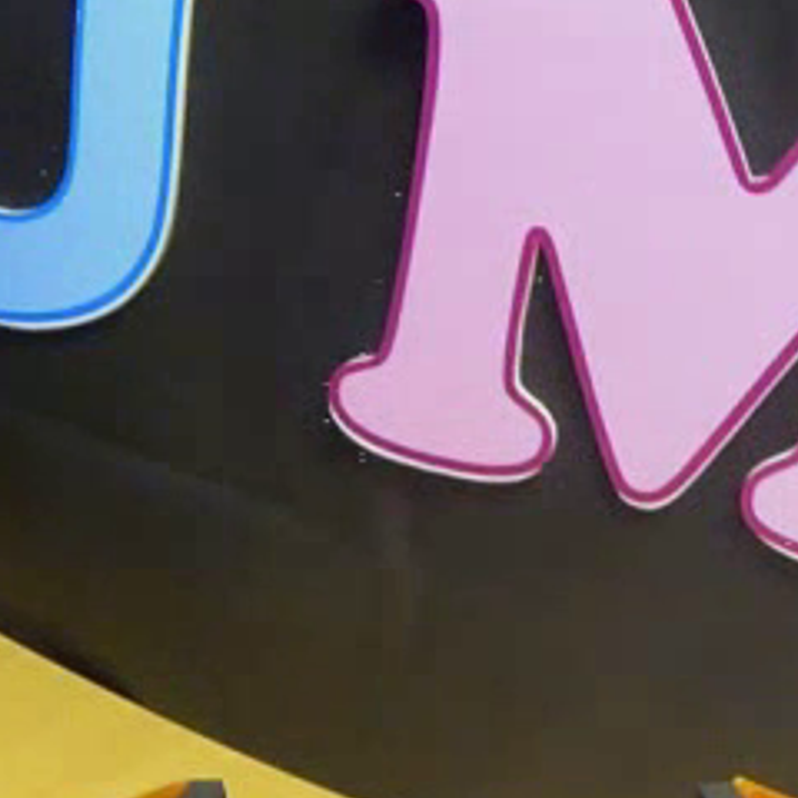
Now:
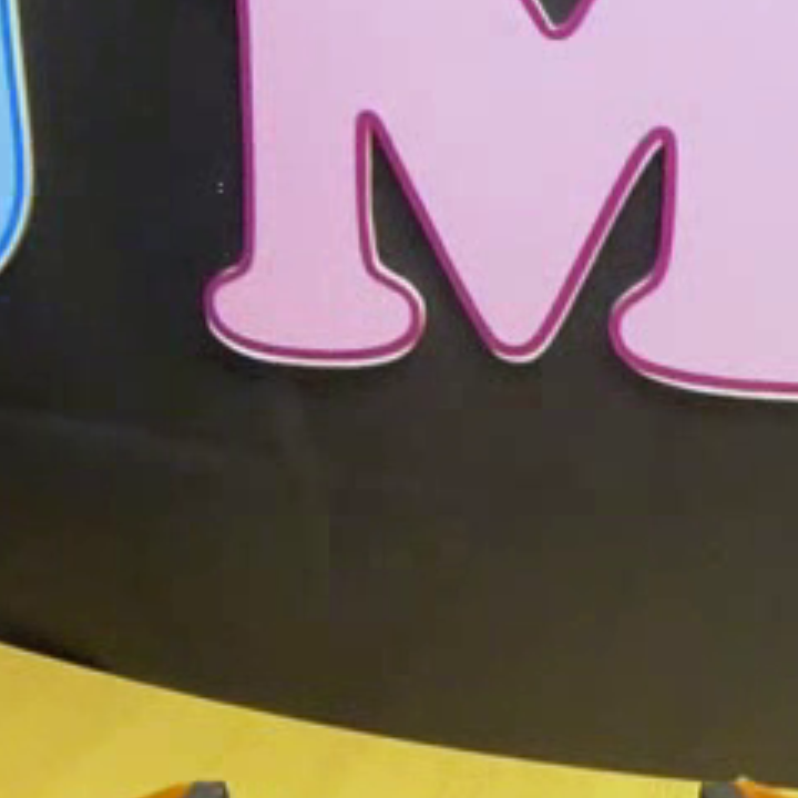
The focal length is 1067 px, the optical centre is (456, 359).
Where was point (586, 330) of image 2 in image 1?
[718, 490]
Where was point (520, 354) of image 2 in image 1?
[645, 500]
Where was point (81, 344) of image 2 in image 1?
[190, 393]
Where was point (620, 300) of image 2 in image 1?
[759, 467]
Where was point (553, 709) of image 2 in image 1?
out of view
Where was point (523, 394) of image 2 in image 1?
[639, 538]
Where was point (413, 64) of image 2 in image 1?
[598, 189]
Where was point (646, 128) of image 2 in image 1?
out of view
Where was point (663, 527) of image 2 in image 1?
[742, 684]
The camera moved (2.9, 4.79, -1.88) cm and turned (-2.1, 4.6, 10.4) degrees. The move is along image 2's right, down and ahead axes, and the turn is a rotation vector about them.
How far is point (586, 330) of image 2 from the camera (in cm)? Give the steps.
In image 1: (718, 490)
Lens distortion: too large to triangulate
Estimated depth: about 54.2 cm
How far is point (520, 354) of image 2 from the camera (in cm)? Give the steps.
In image 1: (645, 500)
Lens distortion: too large to triangulate
Estimated depth: about 55.6 cm
